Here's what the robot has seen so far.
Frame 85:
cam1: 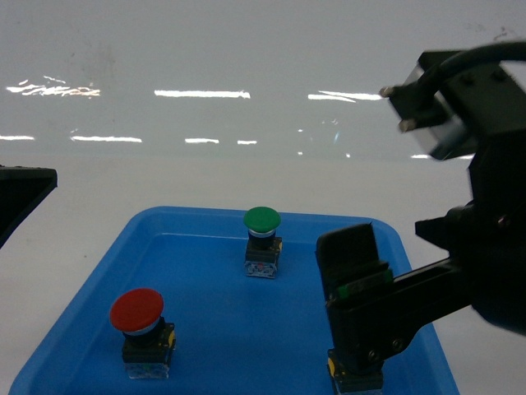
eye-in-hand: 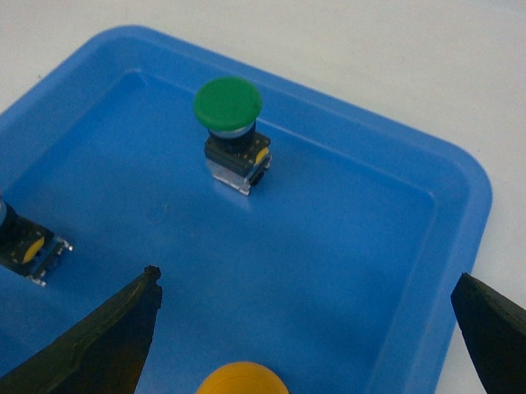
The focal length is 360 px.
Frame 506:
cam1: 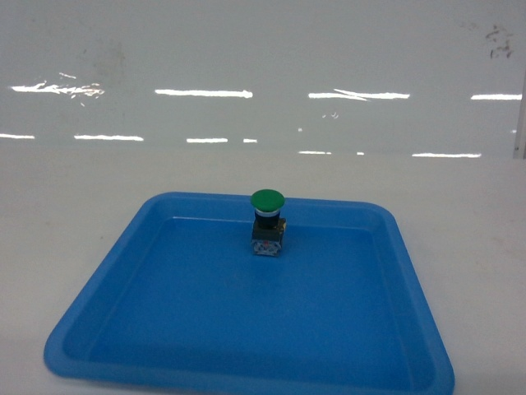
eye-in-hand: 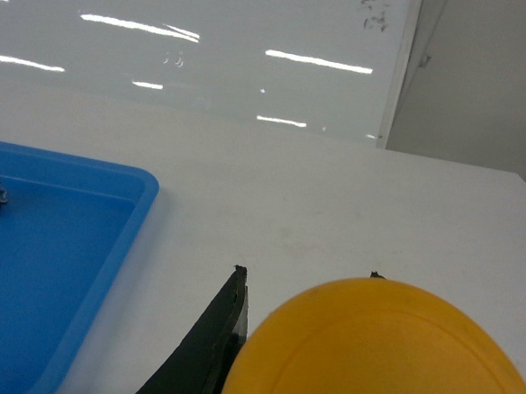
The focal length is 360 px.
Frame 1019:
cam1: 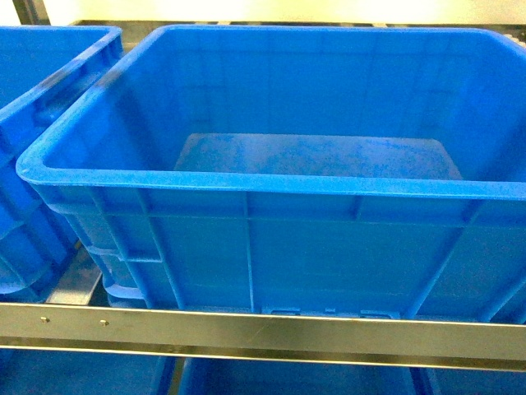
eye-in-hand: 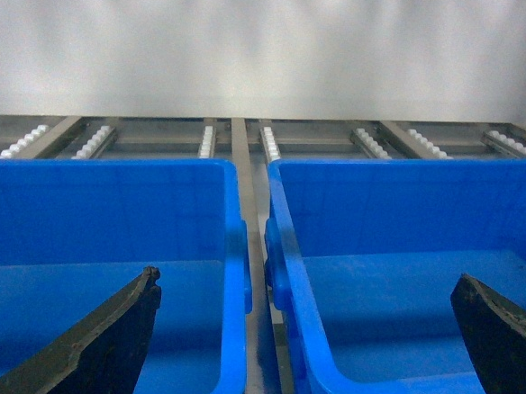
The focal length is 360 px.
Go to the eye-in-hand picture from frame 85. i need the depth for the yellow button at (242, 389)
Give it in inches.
approx. 5.3 inches

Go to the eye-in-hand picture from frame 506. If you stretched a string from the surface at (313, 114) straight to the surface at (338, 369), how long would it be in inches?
approx. 23.4 inches

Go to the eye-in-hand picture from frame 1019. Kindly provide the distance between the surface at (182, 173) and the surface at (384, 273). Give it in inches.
approx. 12.4 inches

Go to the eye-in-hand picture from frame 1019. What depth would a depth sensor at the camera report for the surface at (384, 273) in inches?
approx. 20.2 inches

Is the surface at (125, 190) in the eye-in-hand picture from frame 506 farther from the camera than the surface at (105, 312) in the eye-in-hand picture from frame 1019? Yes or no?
yes

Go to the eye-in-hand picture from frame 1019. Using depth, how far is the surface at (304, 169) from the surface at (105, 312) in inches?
approx. 15.5 inches

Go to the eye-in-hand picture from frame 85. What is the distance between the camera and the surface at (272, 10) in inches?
approx. 14.6 inches

